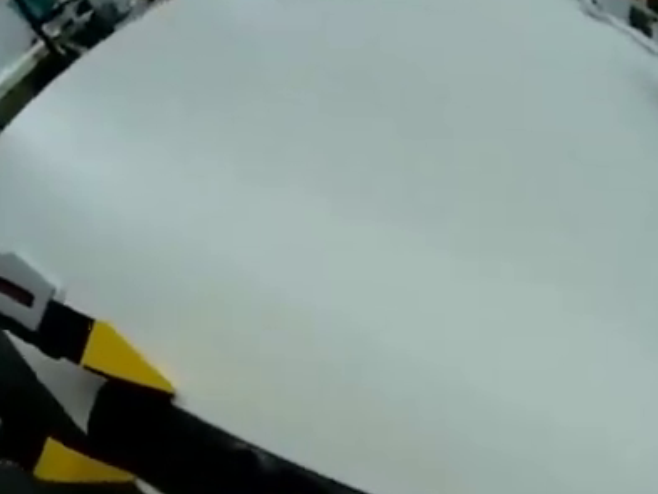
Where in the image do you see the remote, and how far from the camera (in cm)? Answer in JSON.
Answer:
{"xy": [245, 463], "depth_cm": 11.7}

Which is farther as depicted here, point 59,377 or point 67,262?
point 67,262

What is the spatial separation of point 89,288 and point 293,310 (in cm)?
13.9

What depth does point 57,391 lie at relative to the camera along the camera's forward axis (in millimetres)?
145

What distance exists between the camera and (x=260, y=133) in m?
0.245

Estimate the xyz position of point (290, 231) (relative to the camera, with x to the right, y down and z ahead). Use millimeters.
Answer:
(-20, -8, 190)

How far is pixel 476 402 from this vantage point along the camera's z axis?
0.130 metres

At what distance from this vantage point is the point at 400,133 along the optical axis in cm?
22.7

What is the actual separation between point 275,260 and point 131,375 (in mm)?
91

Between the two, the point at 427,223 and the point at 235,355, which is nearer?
the point at 235,355

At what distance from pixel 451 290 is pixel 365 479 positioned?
0.305 ft

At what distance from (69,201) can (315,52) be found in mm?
265

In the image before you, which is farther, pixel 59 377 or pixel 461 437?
pixel 59 377

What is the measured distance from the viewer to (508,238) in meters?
0.174

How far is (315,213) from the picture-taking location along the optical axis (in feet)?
0.639

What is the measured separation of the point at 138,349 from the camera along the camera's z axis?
0.524 ft

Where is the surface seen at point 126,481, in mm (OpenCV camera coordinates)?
(-92, 103, 115)

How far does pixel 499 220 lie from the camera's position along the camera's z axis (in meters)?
0.181
